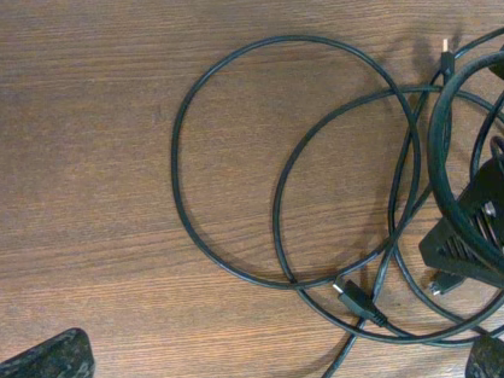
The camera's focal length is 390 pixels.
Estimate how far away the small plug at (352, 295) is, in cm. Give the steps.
Real size: about 5.2 cm
Opposite edges: (336, 279), (382, 325)
Size in the image = sqrt((382 - 336)^2 + (325 - 279)^2) = 65 px
Distance = focal length * real size / size in the image = 390 * 5.2 / 65 = 31.2 cm
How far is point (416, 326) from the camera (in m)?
0.324
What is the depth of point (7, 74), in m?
0.352
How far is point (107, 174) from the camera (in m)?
0.339
